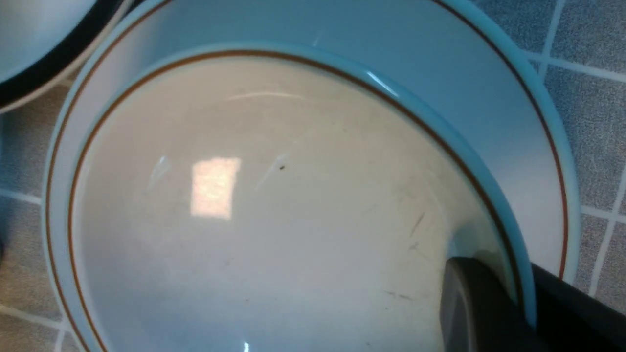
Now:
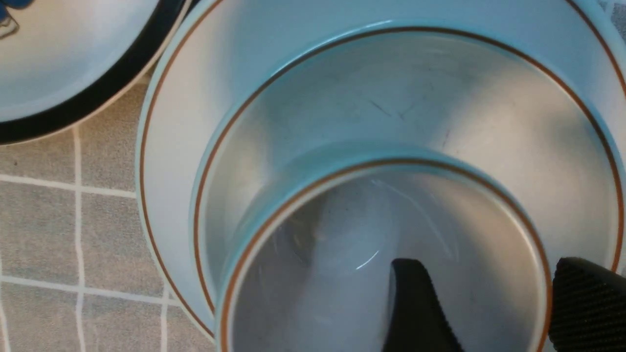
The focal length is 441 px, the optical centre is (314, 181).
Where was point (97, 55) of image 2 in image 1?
[30, 51]
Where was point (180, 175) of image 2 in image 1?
hidden
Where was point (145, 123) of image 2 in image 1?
[63, 123]
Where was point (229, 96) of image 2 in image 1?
hidden
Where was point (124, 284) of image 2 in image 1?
[22, 301]
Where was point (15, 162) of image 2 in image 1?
out of view
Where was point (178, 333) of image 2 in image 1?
out of view
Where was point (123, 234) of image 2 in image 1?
[30, 245]
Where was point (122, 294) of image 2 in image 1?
[18, 312]
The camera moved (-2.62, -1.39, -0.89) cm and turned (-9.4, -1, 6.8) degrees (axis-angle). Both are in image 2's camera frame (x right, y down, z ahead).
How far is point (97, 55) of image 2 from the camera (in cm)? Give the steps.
Same point in image 1: (30, 51)
Lens distortion: small
Corrected for the turn = (30, 51) rotated by (9.4, 1, -6.8) degrees = (6, 7)
Disparity in x = 6 - 97 = -91 px
Pixels from centre = 6 - 314 = -308 px
Depth = (focal length · move right - pixels from centre · move ahead) / disparity = (441 · (-2.62) - (-308) · (-0.89)) / (-91) = (-1155.42 - 274.12) / (-91) = -1429.54 / (-91) = 15.7 cm
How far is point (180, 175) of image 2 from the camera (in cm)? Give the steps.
Same point in image 1: hidden, so can't triangulate
Depth by eye ≈ 16.3 cm
